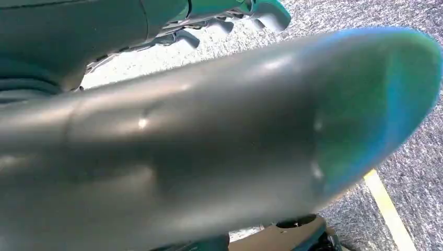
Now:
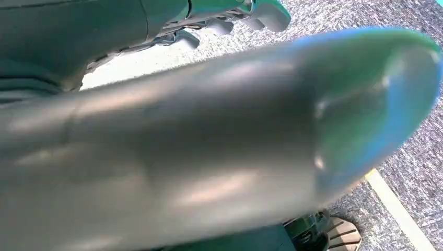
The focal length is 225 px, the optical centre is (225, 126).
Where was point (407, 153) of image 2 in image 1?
[431, 196]
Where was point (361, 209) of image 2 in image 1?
[369, 241]
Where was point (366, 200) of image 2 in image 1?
[376, 233]
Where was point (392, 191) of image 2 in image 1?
[406, 231]
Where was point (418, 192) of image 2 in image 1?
[434, 237]
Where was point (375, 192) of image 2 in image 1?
[387, 228]
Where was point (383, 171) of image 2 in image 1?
[400, 209]
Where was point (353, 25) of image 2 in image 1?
hidden
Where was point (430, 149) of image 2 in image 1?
out of view
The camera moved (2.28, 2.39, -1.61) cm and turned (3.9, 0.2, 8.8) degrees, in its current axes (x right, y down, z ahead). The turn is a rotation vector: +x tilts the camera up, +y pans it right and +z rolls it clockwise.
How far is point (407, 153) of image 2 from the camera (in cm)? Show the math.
Same point in image 1: (431, 196)
Lens distortion: small
With the camera's turn undone = (431, 196) rotated by (-3.9, -0.2, -8.8) degrees = (443, 180)
Shift in x = 443 − 407 = 36 px
Pixels from centre = 443 − 225 = 218 px
Depth = (focal length × move right − pixels from centre × move ahead) / shift = (225 × 2.28 − 218 × (-1.61)) / 36 = (513 − (-350.98)) / 36 = 863.98 / 36 = 24.0 cm
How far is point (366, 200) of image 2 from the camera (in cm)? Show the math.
Same point in image 1: (376, 233)
Lens distortion: small
With the camera's turn undone = (376, 233) rotated by (-3.9, -0.2, -8.8) degrees = (396, 227)
Shift in x = 396 − 366 = 30 px
Pixels from centre = 396 − 225 = 171 px
Depth = (focal length × move right − pixels from centre × move ahead) / shift = (225 × 2.28 − 171 × (-1.61)) / 30 = (513 − (-275.31)) / 30 = 788.31 / 30 = 26.3 cm
